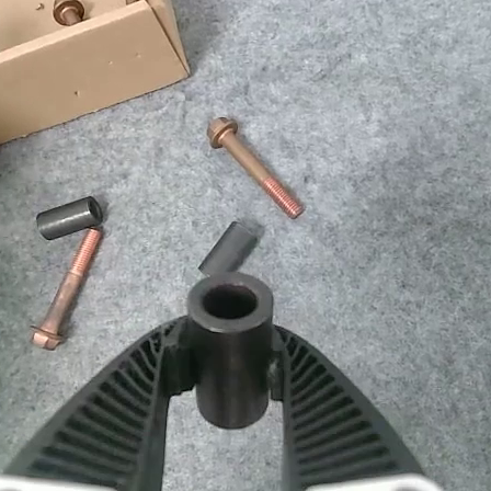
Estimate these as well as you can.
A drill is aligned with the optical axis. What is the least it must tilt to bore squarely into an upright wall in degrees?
72 degrees.
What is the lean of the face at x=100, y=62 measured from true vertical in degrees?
1 degree.
